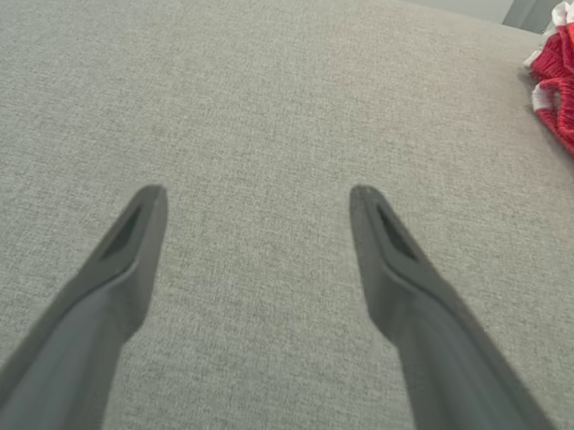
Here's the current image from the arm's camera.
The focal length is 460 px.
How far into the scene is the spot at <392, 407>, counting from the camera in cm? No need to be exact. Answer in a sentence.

Relative to the camera, the spot at <392, 407> sits at a depth of 19 centimeters.

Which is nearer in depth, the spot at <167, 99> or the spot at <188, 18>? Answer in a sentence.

Between the spot at <167, 99> and the spot at <188, 18>, the lens is nearest to the spot at <167, 99>.

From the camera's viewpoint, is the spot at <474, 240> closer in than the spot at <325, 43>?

yes

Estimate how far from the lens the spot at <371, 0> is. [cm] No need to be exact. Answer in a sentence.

The distance between the lens and the spot at <371, 0> is 43 centimeters.

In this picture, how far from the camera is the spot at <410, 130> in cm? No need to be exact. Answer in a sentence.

The range from the camera to the spot at <410, 130> is 28 centimeters.

